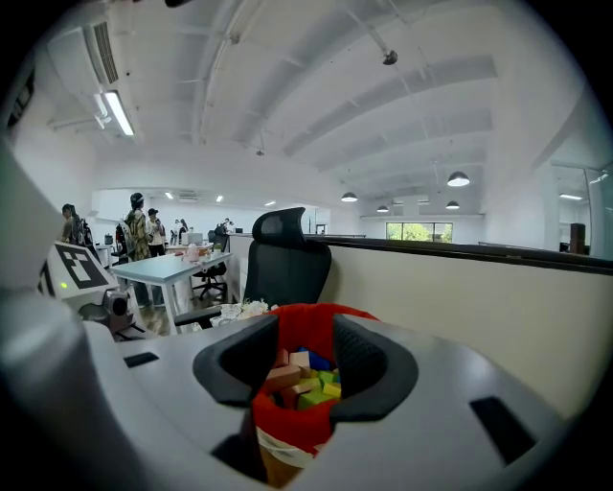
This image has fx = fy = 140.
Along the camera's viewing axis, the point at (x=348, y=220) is 5.70 metres out.
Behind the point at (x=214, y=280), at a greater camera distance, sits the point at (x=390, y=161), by 1.32 metres.
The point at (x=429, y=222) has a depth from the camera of 4.40 metres.
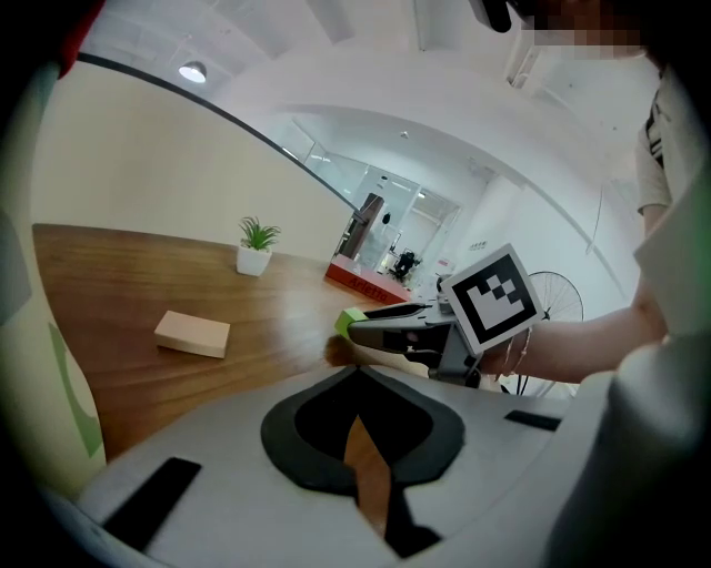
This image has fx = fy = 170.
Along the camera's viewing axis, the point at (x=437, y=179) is 2.76 metres out.
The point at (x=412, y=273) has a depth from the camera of 3.54 metres.
